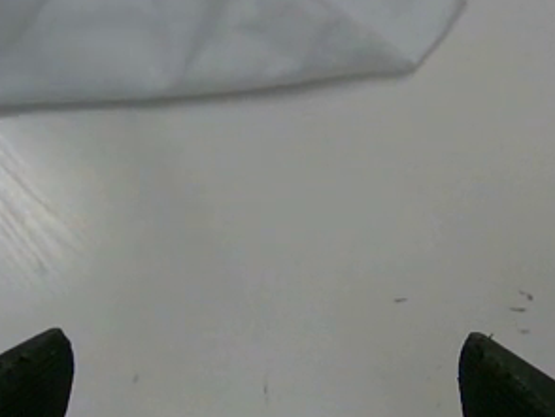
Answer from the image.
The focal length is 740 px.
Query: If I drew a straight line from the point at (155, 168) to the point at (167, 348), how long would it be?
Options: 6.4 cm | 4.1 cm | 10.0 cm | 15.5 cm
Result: 10.0 cm
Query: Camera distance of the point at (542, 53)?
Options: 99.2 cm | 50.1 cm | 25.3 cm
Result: 50.1 cm
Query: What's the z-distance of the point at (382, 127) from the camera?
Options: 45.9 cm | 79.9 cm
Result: 45.9 cm
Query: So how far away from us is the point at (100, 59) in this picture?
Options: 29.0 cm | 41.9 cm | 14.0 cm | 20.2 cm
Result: 41.9 cm
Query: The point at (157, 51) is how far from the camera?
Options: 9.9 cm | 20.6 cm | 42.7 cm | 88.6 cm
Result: 42.7 cm
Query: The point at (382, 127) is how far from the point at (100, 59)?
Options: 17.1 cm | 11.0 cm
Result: 17.1 cm
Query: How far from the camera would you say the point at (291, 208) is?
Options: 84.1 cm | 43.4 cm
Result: 43.4 cm
